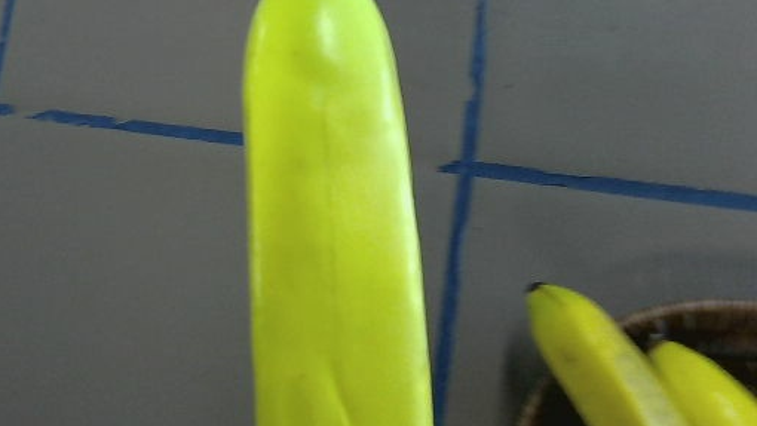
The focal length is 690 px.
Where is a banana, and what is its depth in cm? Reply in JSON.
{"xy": [606, 376], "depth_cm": 32.1}
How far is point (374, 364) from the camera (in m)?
0.11
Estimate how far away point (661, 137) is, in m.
0.41
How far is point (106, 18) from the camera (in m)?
0.56
